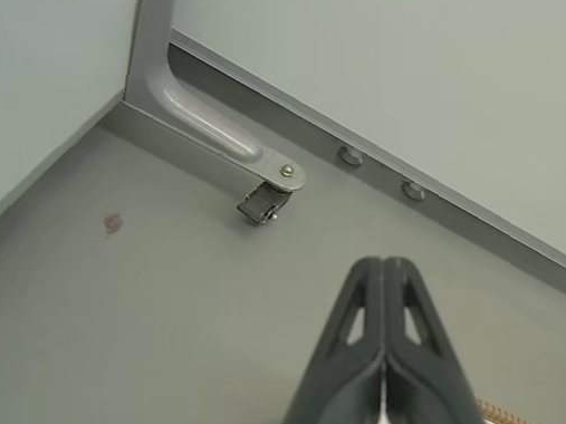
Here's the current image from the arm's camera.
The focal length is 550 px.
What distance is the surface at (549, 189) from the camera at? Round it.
64 cm, roughly.

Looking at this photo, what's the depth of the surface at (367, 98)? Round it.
The surface at (367, 98) sits about 65 cm away.

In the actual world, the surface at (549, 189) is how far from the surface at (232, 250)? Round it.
I'd say 40 cm.

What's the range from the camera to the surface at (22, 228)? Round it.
That's 55 cm.

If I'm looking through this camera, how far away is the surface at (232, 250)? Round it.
62 cm.

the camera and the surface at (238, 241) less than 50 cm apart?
No.

